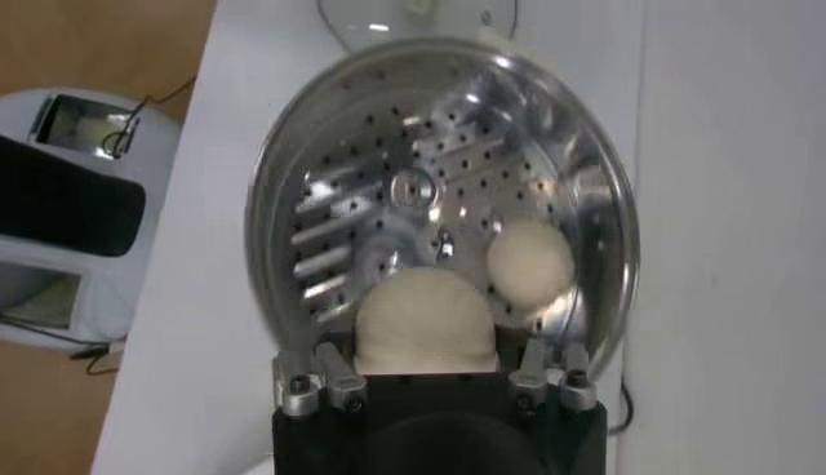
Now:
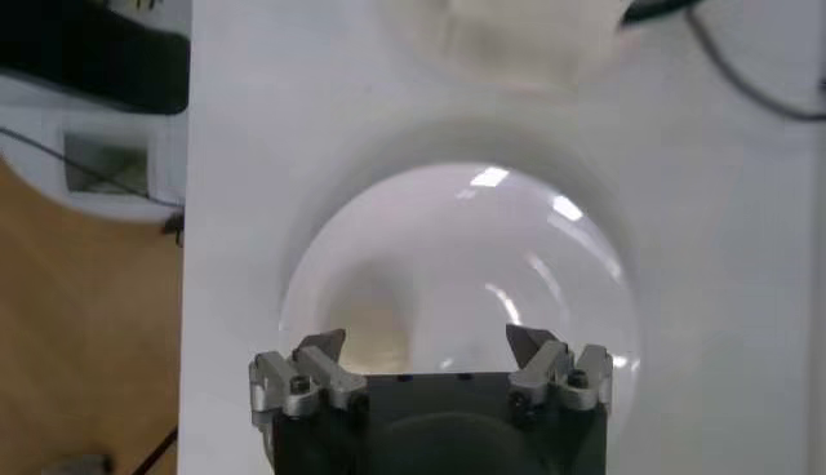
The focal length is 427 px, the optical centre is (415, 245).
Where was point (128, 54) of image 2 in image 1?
[82, 206]
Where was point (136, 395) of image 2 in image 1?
out of view
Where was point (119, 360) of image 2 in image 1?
out of view
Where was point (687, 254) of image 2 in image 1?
out of view
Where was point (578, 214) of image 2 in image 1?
out of view
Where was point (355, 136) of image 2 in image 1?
[262, 399]
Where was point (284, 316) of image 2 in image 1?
out of view
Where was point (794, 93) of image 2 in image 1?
[607, 388]
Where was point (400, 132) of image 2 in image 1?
hidden
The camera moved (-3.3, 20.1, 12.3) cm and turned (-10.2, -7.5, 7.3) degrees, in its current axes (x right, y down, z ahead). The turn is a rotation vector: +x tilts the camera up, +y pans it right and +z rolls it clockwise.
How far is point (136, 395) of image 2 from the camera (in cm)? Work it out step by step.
Match in image 1: out of view, so can't triangulate
Depth by eye ≈ 112.2 cm
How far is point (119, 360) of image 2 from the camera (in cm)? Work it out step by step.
Match in image 1: out of view, so can't triangulate
Depth by eye ≈ 111.9 cm
